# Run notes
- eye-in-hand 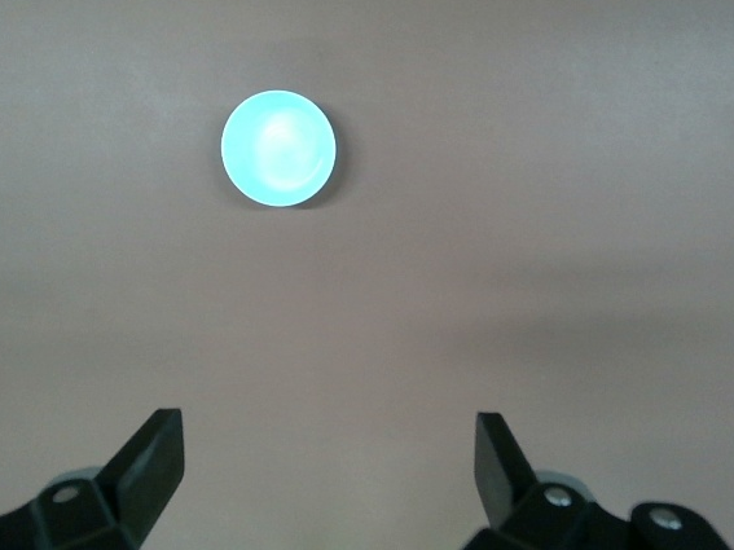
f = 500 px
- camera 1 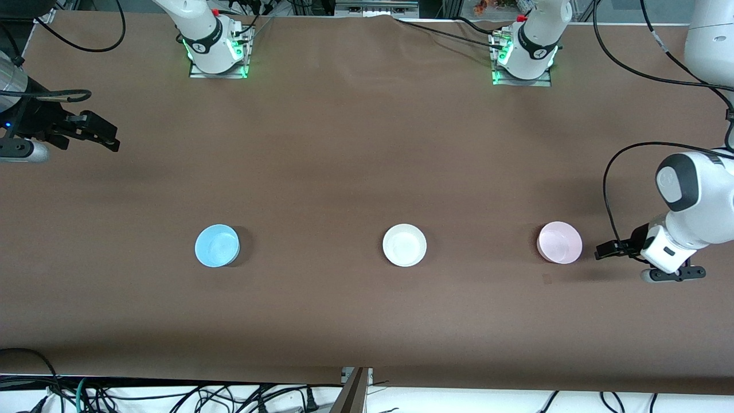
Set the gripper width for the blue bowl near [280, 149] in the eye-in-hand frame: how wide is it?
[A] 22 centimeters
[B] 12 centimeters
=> B
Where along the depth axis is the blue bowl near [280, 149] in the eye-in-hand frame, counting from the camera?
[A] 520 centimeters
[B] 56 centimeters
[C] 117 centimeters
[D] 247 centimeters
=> B
